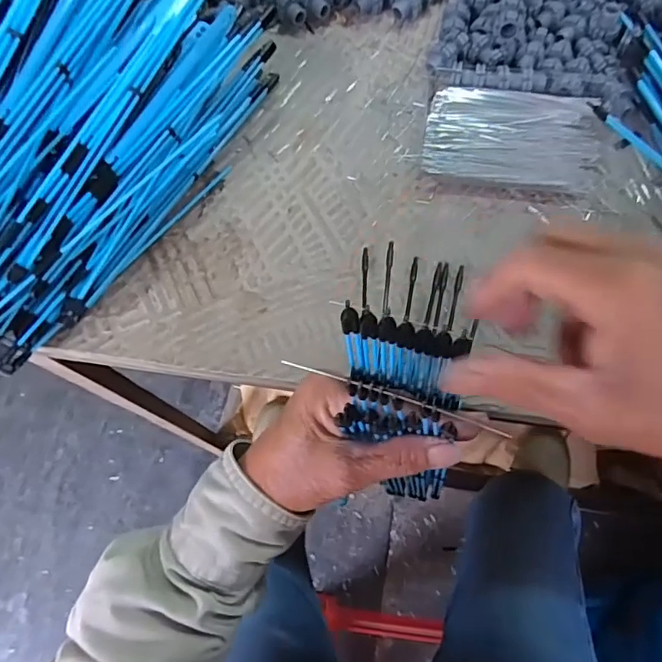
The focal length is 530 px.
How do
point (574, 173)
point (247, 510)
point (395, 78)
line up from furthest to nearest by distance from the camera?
point (395, 78) > point (574, 173) > point (247, 510)

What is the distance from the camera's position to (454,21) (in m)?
0.437

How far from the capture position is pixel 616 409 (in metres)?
0.183

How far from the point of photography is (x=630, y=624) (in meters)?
0.777

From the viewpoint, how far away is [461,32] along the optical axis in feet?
1.422

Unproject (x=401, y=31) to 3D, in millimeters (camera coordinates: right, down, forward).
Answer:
(61, -260, 468)

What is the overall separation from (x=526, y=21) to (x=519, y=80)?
0.061m

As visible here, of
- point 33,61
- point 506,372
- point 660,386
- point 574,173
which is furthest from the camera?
point 574,173

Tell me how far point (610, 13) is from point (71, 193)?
0.417 metres

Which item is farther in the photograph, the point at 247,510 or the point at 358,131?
the point at 358,131

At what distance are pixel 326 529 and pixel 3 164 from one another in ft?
2.790

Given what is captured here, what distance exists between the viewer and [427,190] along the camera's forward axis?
1.332 feet

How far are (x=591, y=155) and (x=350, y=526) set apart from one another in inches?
31.87

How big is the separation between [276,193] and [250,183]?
22 millimetres

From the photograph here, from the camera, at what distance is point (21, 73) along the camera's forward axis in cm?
32.6

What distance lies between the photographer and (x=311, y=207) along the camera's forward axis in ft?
1.336

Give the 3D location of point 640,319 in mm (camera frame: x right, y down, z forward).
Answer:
(102, -4, 170)

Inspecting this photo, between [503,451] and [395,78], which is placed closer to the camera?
[395,78]

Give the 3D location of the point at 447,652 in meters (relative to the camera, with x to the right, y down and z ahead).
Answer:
(0.113, 0.313, 0.496)

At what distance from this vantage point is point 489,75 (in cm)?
41.4

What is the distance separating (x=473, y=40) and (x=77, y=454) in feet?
3.460

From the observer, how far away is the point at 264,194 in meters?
0.415

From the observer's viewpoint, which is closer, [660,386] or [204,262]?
[660,386]
